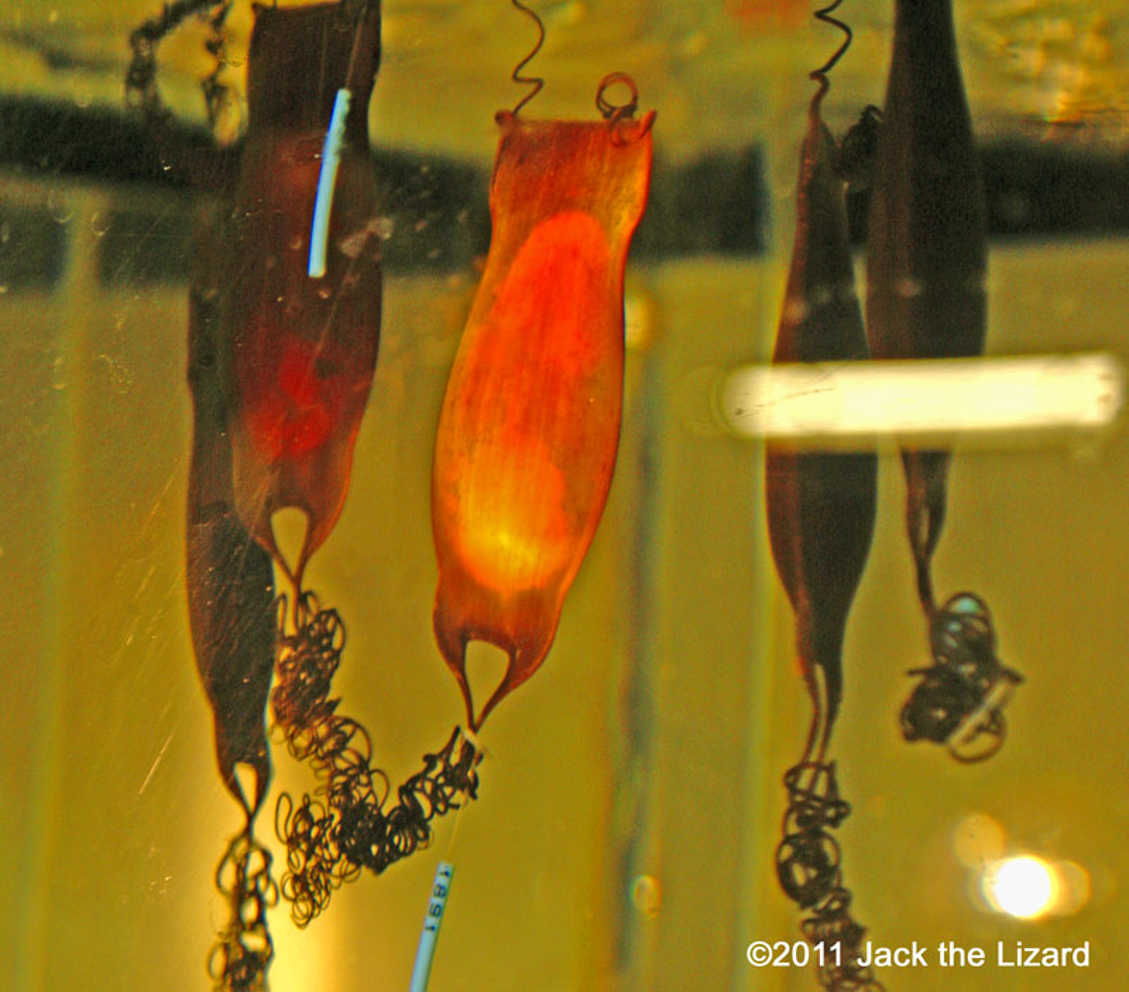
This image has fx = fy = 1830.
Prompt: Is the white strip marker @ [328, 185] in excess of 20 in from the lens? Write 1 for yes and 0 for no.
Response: 0

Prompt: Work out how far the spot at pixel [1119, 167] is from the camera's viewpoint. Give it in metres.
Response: I'd say 0.170 m.

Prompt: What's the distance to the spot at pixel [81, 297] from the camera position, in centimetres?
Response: Close to 19.6 cm.

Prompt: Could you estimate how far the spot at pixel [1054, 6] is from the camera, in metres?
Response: The camera is 0.172 m from the spot at pixel [1054, 6].

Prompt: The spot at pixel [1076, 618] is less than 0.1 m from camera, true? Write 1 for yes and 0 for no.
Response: 0

